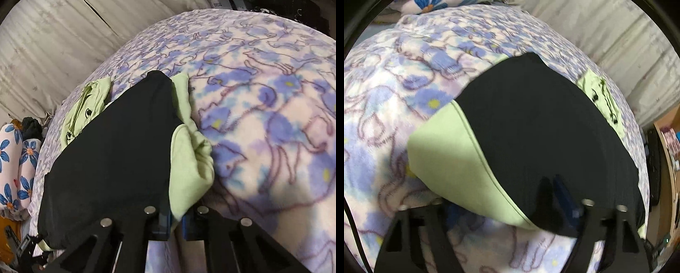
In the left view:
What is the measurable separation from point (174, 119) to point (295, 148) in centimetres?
14.6

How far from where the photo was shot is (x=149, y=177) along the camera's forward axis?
0.16 metres

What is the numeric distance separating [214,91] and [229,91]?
0.02 metres

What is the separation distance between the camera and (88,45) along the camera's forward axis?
0.93 m

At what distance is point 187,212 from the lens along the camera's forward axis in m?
0.08

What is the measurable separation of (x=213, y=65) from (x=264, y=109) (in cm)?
14.3

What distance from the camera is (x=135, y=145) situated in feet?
0.64

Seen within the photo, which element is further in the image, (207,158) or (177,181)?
(207,158)

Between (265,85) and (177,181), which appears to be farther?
(265,85)

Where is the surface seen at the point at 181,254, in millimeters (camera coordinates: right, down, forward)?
(11, 105, 94)

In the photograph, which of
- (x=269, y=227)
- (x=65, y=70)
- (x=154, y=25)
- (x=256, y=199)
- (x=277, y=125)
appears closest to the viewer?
(x=269, y=227)

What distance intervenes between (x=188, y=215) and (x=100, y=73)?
0.86m

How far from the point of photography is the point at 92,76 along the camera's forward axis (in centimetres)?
84.2

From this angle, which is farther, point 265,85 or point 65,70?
point 65,70

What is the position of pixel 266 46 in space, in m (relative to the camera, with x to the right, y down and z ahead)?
(0.189, -0.183, 0.187)

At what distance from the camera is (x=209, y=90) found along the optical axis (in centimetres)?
20.0

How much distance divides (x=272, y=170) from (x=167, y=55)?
1.239 ft

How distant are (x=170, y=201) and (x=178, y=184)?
0.56 inches

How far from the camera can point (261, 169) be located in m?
0.10

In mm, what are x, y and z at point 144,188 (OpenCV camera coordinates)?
(-28, 60, 154)

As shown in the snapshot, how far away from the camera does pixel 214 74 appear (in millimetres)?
214

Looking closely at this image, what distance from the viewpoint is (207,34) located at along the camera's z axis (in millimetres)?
330

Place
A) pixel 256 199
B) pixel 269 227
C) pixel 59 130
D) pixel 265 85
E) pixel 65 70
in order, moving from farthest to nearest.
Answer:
pixel 65 70 > pixel 59 130 > pixel 265 85 > pixel 256 199 > pixel 269 227
